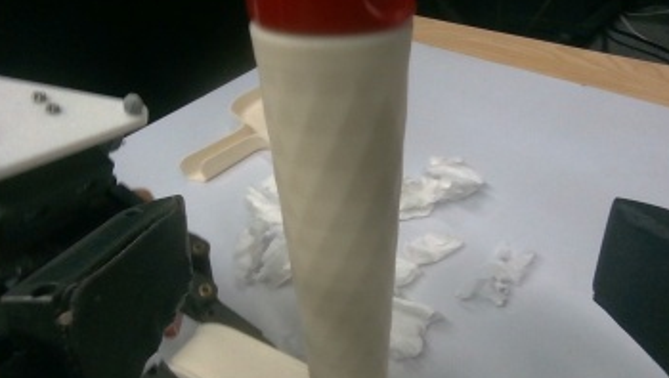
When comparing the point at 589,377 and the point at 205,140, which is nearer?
the point at 589,377

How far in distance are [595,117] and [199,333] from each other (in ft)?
1.159

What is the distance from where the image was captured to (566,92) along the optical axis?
38.3 cm

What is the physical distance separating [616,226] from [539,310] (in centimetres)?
18.9

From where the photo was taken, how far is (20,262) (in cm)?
15.5

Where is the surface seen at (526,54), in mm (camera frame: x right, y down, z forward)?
(230, -161, 486)

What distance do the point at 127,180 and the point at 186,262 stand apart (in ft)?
1.453

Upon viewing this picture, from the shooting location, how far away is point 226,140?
0.447m

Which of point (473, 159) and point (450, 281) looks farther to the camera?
point (473, 159)

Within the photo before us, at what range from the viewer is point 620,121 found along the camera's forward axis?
0.337 m

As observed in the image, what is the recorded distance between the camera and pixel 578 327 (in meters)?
0.228

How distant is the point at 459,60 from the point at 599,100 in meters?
0.162

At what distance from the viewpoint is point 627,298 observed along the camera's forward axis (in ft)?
0.250

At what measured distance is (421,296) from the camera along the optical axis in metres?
0.269

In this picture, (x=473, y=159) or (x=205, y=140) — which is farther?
(x=205, y=140)

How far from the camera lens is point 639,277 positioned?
74mm

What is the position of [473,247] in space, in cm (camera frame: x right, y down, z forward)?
(9.7, 4.1, 28.6)
